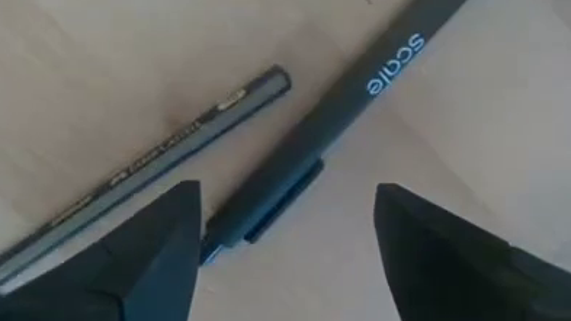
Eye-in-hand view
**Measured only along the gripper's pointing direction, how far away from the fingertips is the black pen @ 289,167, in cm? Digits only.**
1.6

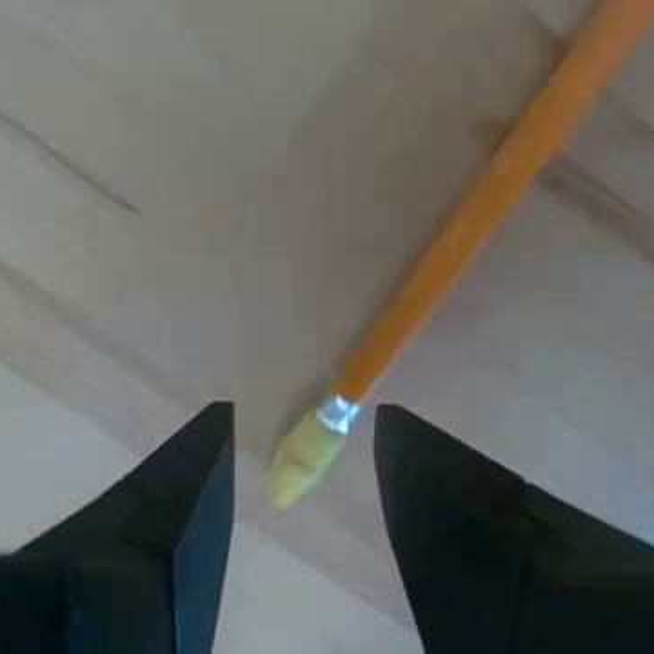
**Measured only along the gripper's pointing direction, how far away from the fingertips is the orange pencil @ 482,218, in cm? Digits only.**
0.7

